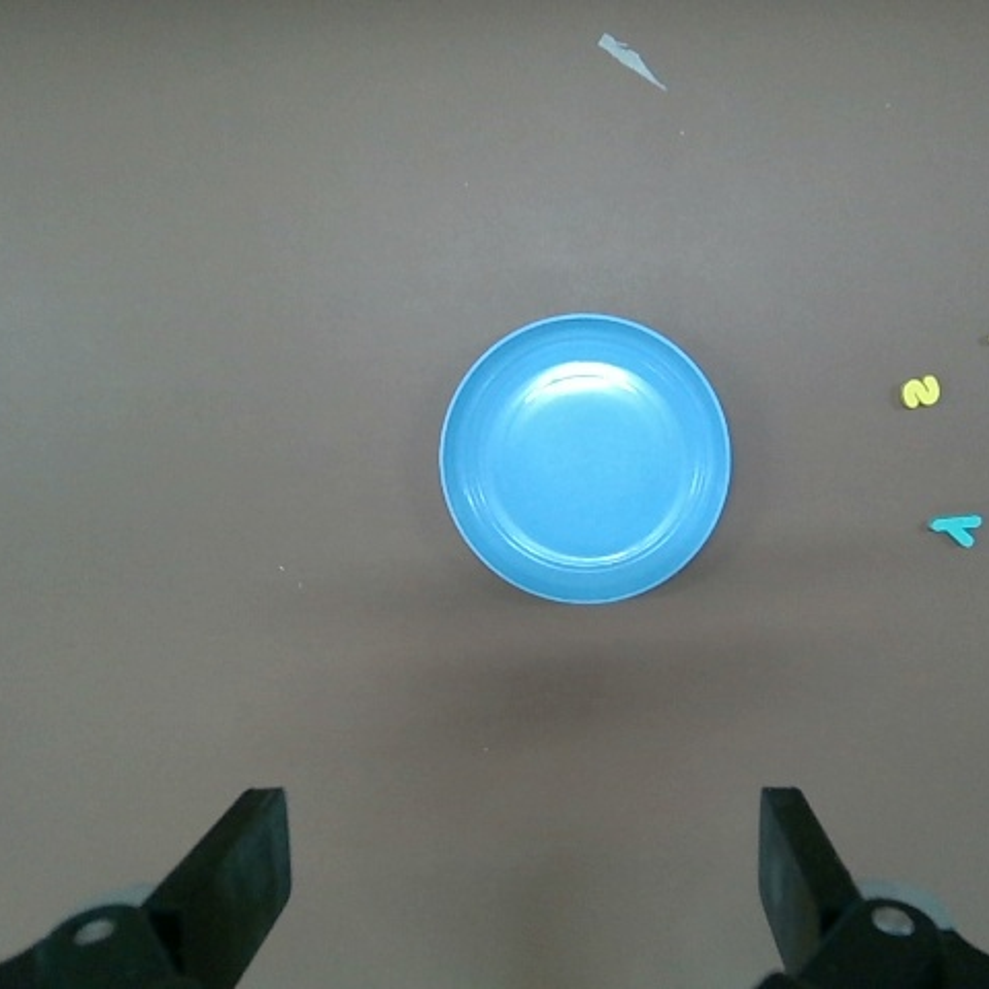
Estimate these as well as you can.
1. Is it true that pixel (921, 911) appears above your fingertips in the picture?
no
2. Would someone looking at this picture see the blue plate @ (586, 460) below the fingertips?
no
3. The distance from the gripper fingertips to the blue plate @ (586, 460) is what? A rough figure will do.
41 cm
